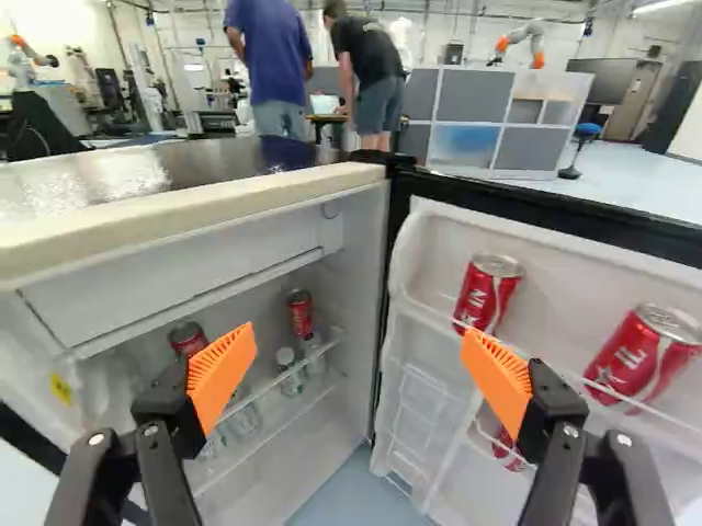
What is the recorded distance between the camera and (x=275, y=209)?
0.276 meters

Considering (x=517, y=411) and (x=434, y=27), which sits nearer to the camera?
(x=517, y=411)

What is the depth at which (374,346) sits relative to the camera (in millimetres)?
576

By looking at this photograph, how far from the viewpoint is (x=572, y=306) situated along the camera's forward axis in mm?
280

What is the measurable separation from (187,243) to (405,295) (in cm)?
27.8

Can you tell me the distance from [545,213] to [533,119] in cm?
402.3

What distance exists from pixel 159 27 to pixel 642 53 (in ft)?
33.003

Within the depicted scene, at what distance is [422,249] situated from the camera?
0.365 meters

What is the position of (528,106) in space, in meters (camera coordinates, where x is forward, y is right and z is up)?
(3.166, 2.018, 2.073)

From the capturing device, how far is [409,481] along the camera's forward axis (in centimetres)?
63.5

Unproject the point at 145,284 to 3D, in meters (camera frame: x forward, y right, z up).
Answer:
(0.289, -0.244, -0.010)

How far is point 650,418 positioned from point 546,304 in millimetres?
134

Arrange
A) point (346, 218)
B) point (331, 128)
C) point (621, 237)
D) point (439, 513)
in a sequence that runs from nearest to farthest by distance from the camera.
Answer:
point (621, 237) < point (346, 218) < point (439, 513) < point (331, 128)

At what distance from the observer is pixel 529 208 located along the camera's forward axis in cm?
27.6

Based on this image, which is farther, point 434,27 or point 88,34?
point 434,27

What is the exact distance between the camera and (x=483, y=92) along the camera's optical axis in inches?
120.99

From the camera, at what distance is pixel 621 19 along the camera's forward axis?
5282 mm

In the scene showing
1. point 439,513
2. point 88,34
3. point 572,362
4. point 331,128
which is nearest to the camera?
point 572,362

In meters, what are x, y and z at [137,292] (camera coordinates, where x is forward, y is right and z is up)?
(0.287, -0.251, -0.018)

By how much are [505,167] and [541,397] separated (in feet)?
13.807

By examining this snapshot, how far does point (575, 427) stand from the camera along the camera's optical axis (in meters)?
0.106

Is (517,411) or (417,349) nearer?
(517,411)

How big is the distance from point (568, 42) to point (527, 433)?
29.724 ft
